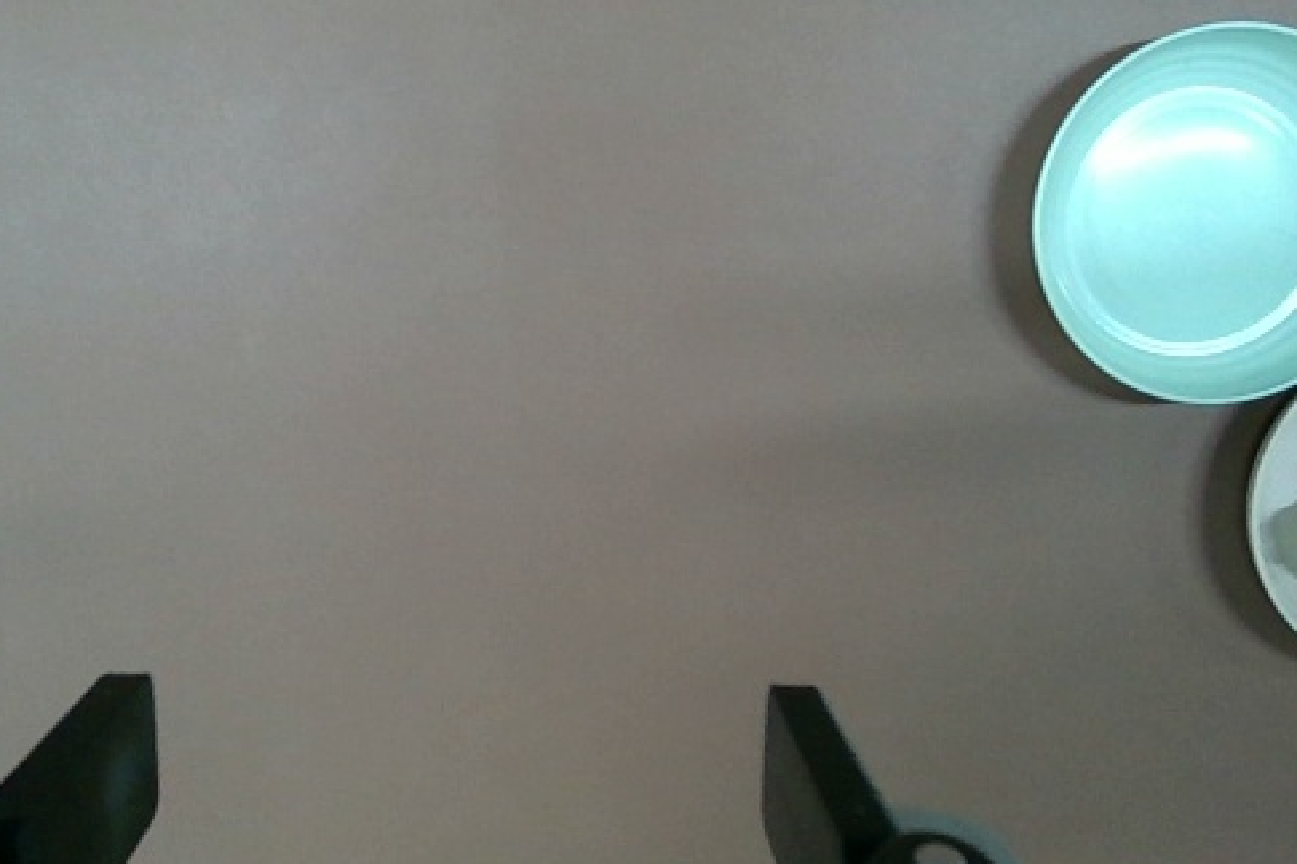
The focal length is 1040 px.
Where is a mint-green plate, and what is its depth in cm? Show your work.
Location: (1204, 196)
Endpoints: (1203, 28), (1203, 402)
Span in pixels = 402 − 28 = 374 px
Physical span ≈ 19.7 cm
Distance = focal length × physical span / span in pixels = 1040 × 19.7 / 374 = 54.8 cm
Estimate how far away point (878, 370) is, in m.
0.575
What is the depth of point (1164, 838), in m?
0.605
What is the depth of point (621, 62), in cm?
55.8
